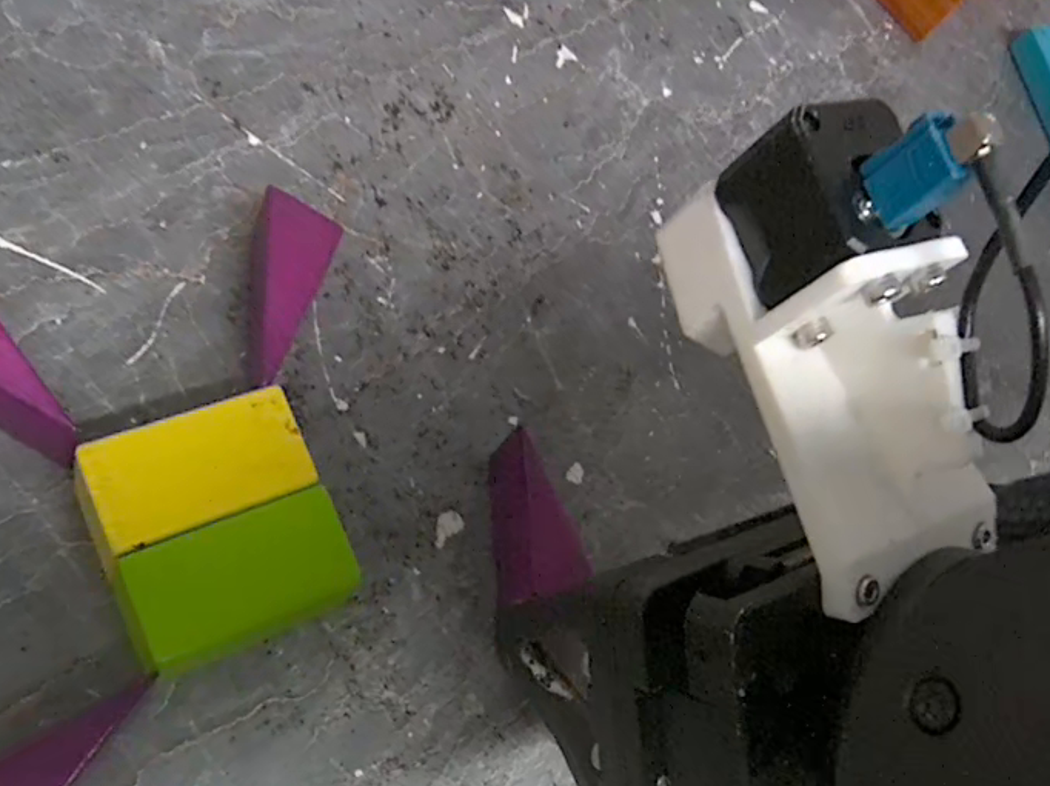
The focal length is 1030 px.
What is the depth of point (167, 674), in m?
0.27
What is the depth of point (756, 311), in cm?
20.6
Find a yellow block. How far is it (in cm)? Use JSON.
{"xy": [211, 462], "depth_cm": 27.9}
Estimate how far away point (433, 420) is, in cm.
33.8
